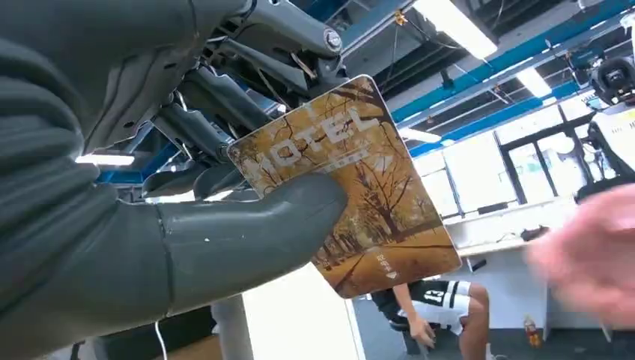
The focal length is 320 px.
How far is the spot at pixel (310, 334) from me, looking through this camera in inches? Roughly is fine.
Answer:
19in.
